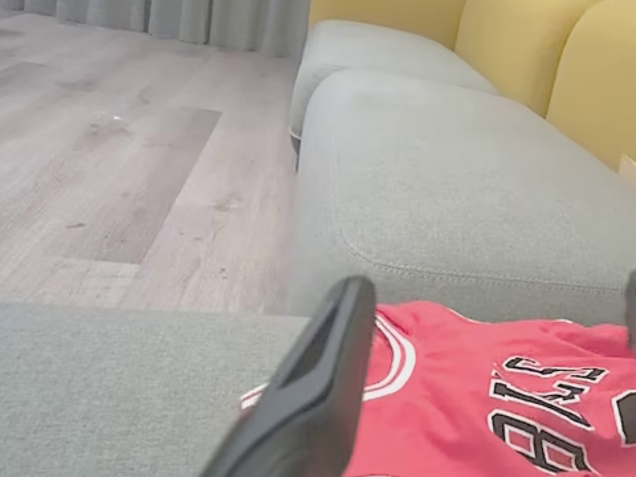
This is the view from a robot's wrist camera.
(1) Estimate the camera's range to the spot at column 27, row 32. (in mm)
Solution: 3220 mm
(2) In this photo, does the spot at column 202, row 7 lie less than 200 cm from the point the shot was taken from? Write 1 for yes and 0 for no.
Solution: 0
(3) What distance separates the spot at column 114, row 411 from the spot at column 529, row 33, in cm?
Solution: 172.8 cm
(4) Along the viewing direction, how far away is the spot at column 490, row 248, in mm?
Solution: 693 mm
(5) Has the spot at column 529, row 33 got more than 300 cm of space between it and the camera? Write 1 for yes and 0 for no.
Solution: 0
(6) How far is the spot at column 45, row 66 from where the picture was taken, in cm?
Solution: 268.0 cm
